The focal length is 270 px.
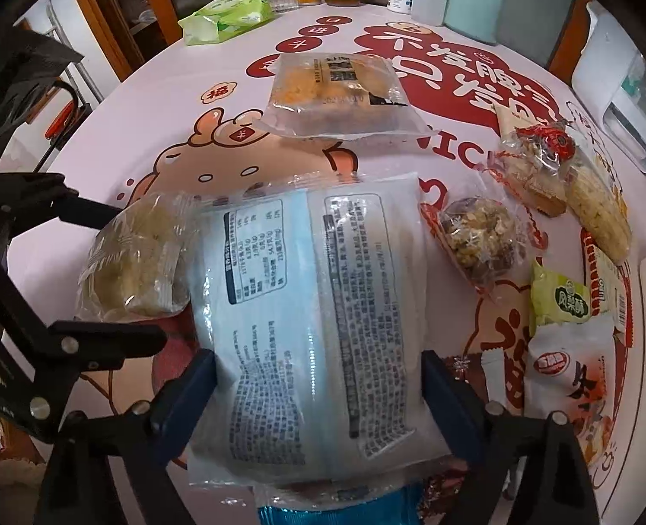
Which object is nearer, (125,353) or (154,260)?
(125,353)

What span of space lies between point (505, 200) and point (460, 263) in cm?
9.0

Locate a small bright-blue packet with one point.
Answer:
(338, 518)

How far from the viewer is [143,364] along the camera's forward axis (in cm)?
11.5

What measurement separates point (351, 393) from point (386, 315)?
1.25 inches

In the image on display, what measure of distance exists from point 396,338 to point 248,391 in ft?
0.189

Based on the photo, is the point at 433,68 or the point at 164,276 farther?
the point at 433,68

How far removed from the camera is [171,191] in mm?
157

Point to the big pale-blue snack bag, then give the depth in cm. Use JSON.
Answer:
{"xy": [312, 323], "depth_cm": 9.1}

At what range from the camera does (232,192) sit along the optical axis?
15.2 centimetres

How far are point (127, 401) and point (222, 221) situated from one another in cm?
12.0

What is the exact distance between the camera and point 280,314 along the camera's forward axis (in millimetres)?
93

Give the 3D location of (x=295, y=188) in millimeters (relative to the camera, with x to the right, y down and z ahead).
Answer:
(-16, -44, 151)

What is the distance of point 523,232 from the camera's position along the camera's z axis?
0.452 feet

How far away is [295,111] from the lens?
13.4 cm

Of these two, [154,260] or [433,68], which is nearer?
[154,260]

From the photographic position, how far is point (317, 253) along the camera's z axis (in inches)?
4.03

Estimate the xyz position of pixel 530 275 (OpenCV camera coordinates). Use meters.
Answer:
(0.129, 0.006, 0.127)

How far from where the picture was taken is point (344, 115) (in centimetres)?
13.3
